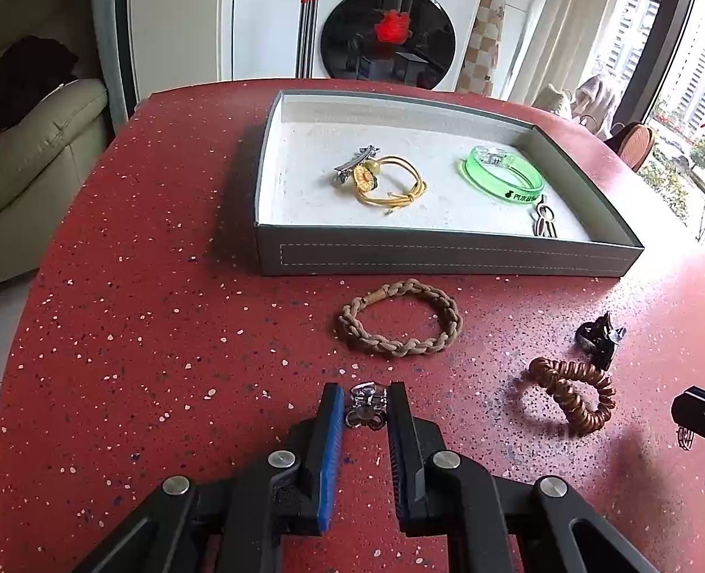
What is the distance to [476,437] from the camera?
0.467 ft

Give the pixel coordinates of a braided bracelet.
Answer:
(398, 324)

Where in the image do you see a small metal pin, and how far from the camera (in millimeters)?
(544, 219), 249 millimeters

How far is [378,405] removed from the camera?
122 mm

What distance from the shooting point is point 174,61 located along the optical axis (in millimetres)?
713

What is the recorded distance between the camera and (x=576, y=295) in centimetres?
21.1

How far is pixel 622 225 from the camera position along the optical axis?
230 millimetres

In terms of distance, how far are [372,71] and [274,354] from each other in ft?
4.141

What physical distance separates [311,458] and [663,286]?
0.362 m

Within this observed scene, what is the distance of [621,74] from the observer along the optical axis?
0.792 meters

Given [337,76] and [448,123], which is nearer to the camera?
[448,123]

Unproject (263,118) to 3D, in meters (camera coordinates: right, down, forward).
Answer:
(-0.095, -0.179, 0.329)

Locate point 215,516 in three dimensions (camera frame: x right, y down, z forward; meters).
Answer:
(-0.031, 0.050, 0.060)

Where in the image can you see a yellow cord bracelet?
(390,189)

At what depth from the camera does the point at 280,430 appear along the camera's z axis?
0.451 ft

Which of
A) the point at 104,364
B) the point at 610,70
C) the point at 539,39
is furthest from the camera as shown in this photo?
the point at 539,39

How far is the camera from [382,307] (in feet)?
0.607

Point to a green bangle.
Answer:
(503, 176)

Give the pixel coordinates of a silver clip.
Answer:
(356, 160)

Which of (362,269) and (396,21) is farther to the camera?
(396,21)

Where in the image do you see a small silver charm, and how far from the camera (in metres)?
(365, 408), 0.122 metres

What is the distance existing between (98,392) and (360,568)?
14.7cm

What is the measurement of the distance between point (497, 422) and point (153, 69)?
1083mm
